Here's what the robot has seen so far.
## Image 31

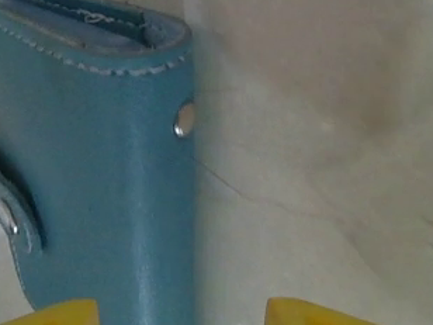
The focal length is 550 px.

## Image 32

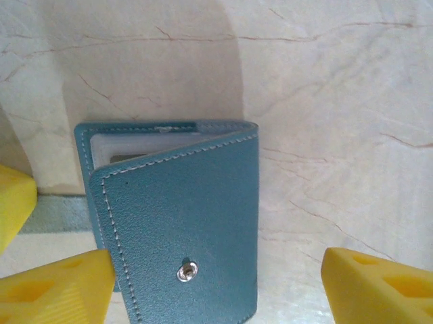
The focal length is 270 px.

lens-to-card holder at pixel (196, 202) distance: 0.102 metres
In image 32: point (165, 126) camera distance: 0.124 metres
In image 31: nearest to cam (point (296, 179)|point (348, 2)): point (348, 2)
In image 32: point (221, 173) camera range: 0.105 metres
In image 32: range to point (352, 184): 0.130 metres
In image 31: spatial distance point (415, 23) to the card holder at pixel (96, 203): 0.068 metres
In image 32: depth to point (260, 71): 0.115 metres
